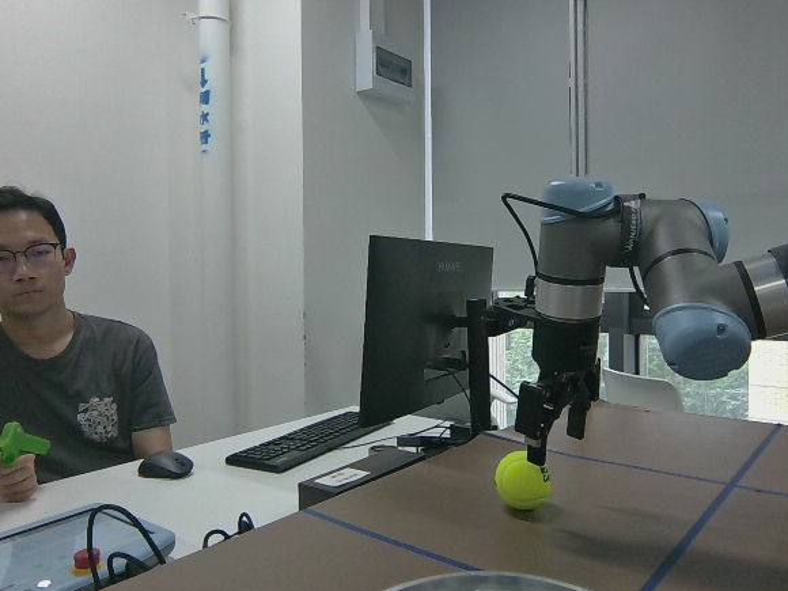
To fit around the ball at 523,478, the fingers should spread 6.6 cm.
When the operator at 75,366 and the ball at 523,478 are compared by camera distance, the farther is the operator.
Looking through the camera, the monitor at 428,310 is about 119.6 cm away.
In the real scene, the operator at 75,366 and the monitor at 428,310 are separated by 73.3 cm, point to point.
